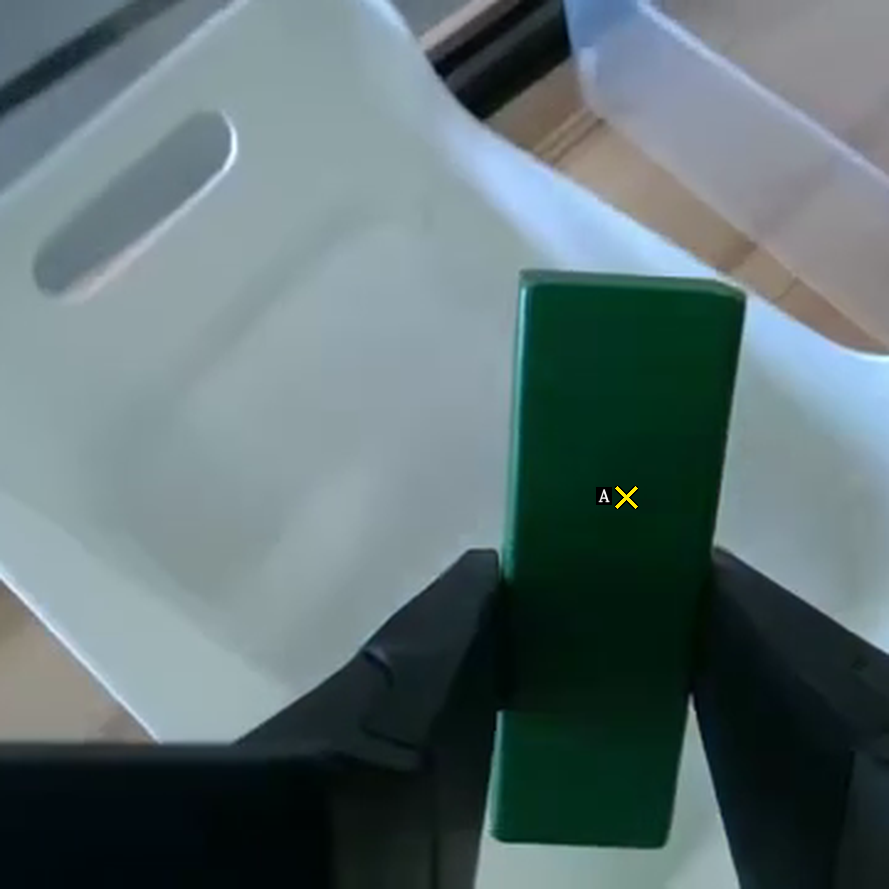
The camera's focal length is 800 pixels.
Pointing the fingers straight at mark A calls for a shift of 0.1 in right and 0.8 in up.
